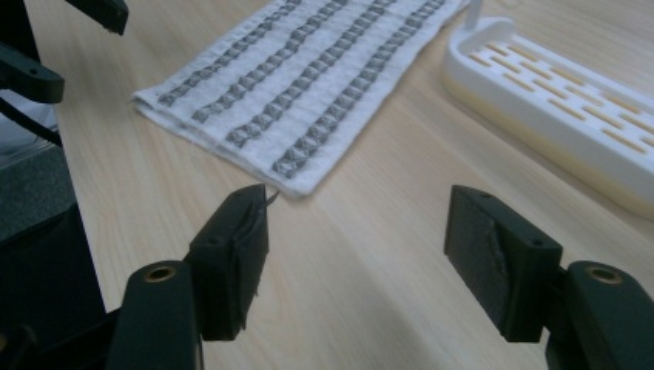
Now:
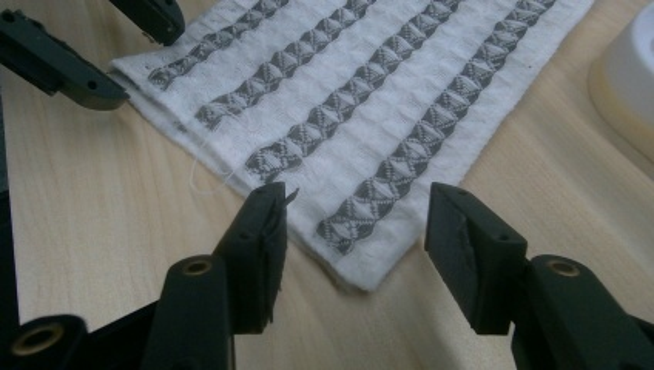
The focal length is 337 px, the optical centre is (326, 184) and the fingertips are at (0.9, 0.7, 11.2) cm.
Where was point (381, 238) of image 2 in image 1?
[311, 167]
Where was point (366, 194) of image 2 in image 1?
[301, 145]
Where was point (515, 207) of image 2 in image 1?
[398, 147]
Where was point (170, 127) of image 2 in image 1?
[175, 127]
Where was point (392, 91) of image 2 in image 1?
[315, 90]
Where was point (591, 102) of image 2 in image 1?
[440, 85]
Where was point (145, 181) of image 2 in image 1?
[161, 159]
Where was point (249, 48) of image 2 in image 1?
[223, 77]
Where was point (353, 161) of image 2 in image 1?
[292, 129]
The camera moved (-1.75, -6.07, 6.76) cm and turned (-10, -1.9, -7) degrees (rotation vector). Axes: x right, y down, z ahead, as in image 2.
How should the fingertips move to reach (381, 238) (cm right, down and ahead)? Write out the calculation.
Same point in image 1: (311, 167)
Lens distortion: small
With the camera's turn undone = (311, 167) rotated by (10, 1.9, 7) degrees = (328, 106)
Disparity in y = 106 − 238 = -132 px
Pixels from centre = 106 − 184 = -78 px
Depth = (focal length × move down − pixels from centre × move ahead) / disparity = (337 × (-6.07) − (-78) × 6.76) / (-132) = (-2045.59 − (-527.28)) / (-132) = -1518.31 / (-132) = 11.5 cm
Right of the camera = (x − centre x) × depth / focal length = (381 − 326) × 11.5 / 337 = 1.9 cm
Down from the camera = (y − centre y) × depth / focal length = (238 − 184) × 11.5 / 337 = 1.8 cm
Offset = (right, down, depth) − fingertips = (1.9, 1.8, 11.5) − (0.9, 0.7, 11.2) = (1.0, 1.1, 0.3) cm
Between the fingers? maybe
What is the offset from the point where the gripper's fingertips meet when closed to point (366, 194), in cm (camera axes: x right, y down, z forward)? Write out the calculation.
Same point in image 1: (301, 145)
Lens distortion: small
With the camera's turn undone = (301, 145) rotated by (10, 1.9, 7) degrees = (320, 82)
Disparity in y = 82 − 194 = -112 px
Pixels from centre = 82 − 184 = -102 px
Depth = (focal length × move down − pixels from centre × move ahead) / disparity = (337 × (-6.07) − (-102) × 6.76) / (-112) = (-2045.59 − (-689.52)) / (-112) = -1356.07 / (-112) = 12.1 cm
Right of the camera = (x − centre x) × depth / focal length = (366 − 326) × 12.1 / 337 = 1.4 cm
Down from the camera = (y − centre y) × depth / focal length = (194 − 184) × 12.1 / 337 = 0.4 cm
Offset = (right, down, depth) − fingertips = (1.4, 0.4, 12.1) − (0.9, 0.7, 11.2) = (0.5, -0.3, 0.9) cm
Between the fingers? maybe
